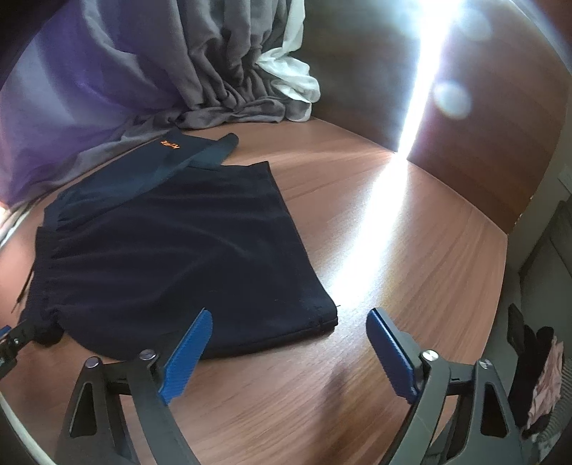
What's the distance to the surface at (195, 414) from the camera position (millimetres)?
92 mm
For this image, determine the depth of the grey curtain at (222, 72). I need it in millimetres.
329 mm
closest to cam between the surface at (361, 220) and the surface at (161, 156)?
the surface at (361, 220)
